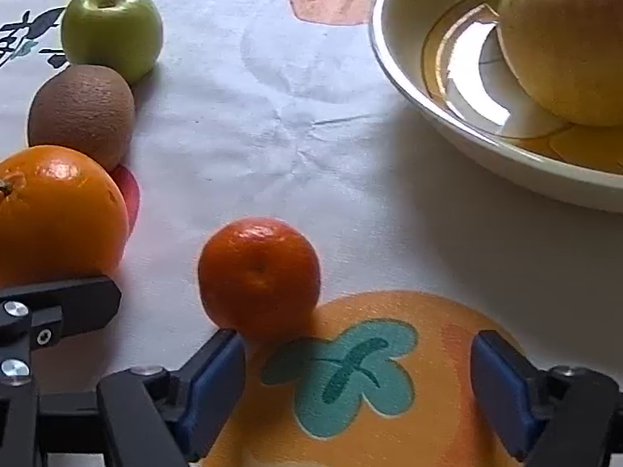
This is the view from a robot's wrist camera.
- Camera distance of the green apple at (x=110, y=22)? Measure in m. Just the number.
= 0.260
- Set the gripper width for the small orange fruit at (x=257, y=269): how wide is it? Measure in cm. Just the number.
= 3.6
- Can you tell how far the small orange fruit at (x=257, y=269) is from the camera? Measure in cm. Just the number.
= 16.8
